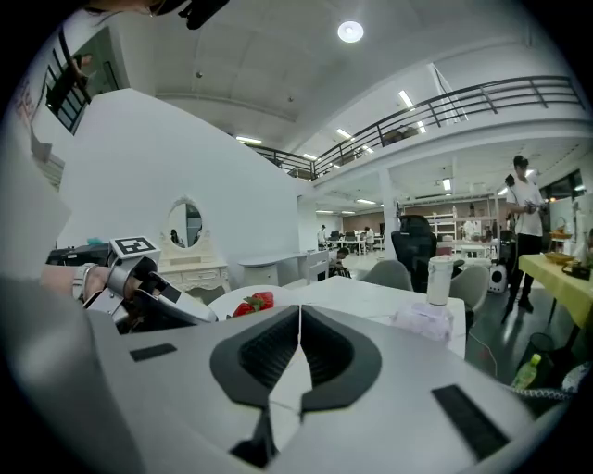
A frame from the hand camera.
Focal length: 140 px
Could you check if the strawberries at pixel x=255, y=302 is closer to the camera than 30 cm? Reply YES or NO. YES
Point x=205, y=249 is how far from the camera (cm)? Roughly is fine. 162 cm
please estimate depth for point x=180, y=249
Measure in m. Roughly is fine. 1.45 m
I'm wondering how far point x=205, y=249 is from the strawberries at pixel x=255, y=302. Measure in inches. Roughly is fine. 74 in
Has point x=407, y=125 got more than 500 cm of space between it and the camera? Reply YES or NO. NO
